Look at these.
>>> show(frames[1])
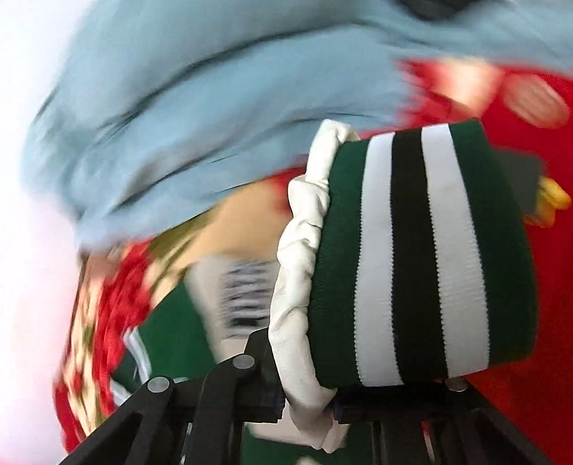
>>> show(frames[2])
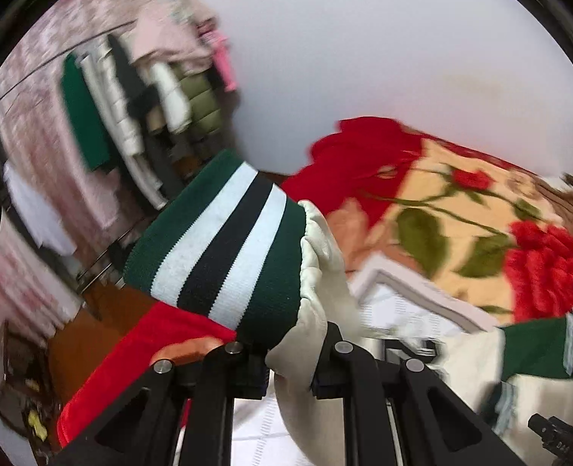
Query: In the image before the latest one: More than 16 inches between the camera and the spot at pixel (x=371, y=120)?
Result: Nope
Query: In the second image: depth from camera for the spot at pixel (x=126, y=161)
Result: Looks like 32.7 inches.
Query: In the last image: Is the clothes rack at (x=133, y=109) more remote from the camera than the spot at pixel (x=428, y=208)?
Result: Yep
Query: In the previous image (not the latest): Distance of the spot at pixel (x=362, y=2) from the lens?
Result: 7.1 inches, roughly.
